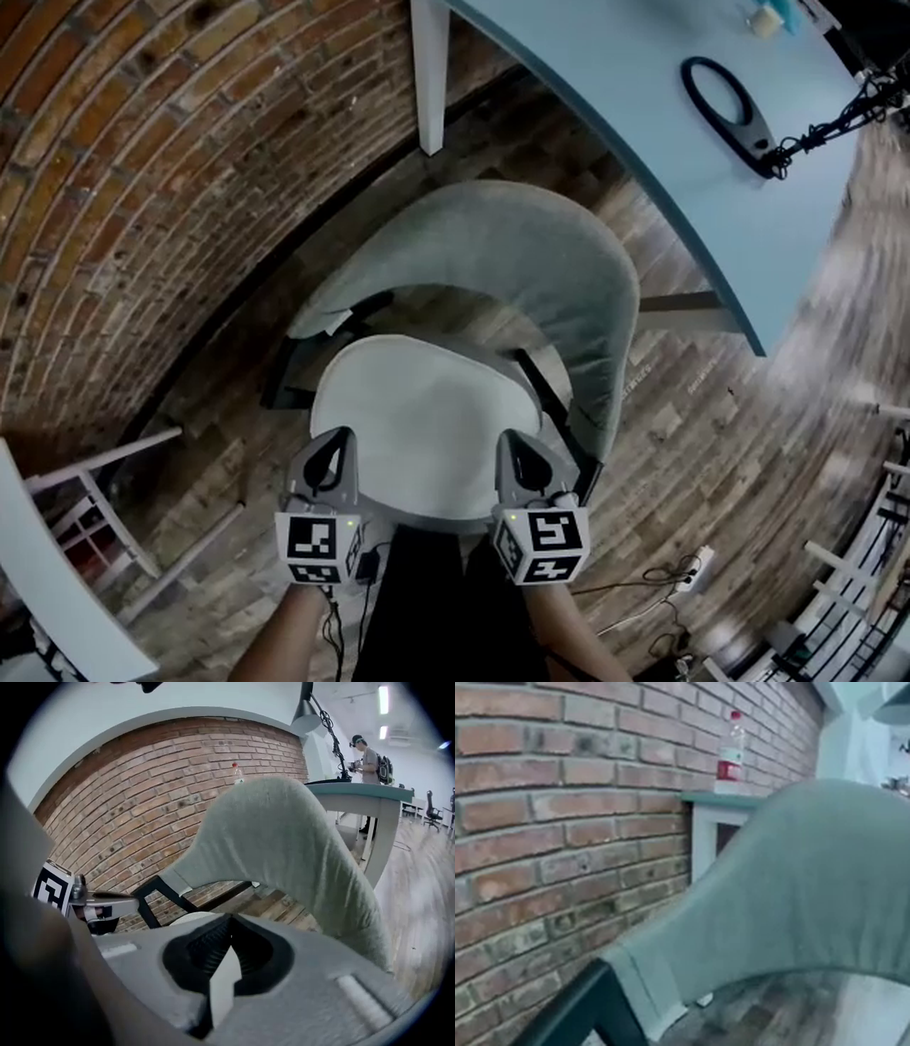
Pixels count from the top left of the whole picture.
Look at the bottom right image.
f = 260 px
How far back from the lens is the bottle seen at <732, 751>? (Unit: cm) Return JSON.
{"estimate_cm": 68.4}
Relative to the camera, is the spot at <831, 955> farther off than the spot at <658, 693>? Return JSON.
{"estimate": false}
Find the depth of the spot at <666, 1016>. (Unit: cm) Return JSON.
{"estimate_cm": 23.6}
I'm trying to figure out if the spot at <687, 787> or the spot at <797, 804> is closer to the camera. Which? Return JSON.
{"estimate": "spot at <797, 804>"}
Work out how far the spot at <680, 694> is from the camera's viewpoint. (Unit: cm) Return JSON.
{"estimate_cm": 65.5}
